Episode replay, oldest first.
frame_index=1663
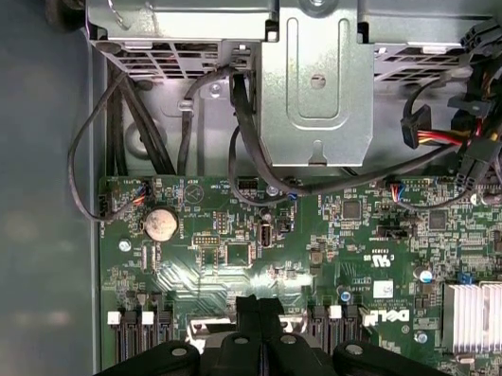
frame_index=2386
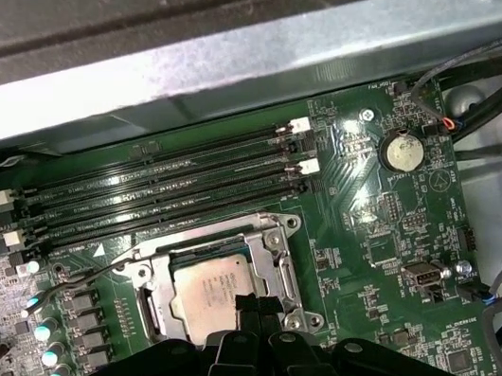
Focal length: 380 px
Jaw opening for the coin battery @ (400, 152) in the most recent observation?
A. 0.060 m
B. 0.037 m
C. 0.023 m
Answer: C. 0.023 m
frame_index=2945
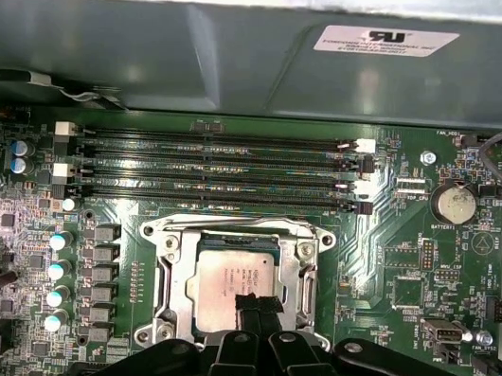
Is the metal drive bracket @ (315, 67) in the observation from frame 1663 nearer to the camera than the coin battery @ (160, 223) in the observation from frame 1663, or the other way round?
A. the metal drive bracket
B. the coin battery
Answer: A. the metal drive bracket
